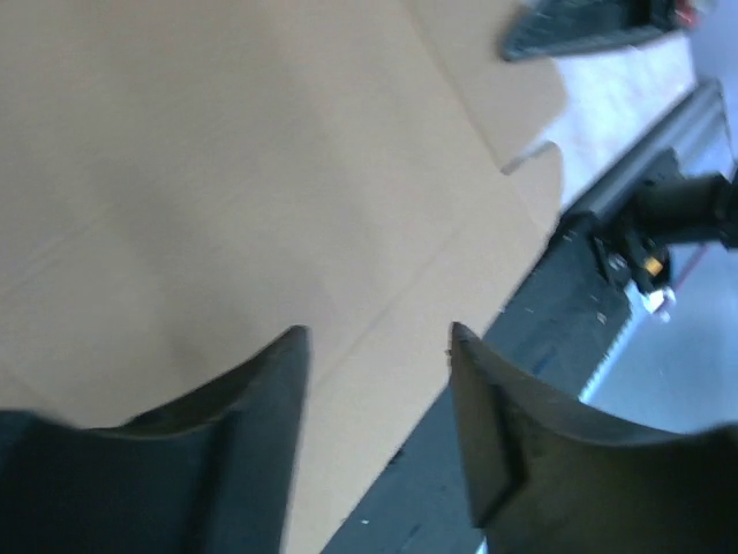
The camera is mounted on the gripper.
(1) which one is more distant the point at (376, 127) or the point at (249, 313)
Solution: The point at (376, 127)
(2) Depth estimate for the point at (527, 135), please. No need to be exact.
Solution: Around 13 inches
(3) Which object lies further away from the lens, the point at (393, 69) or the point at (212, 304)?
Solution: The point at (393, 69)
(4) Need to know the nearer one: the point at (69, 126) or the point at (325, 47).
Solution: The point at (69, 126)
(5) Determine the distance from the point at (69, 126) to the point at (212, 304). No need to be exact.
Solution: Around 3 inches
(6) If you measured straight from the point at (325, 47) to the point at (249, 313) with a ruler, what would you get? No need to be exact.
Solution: Around 5 inches
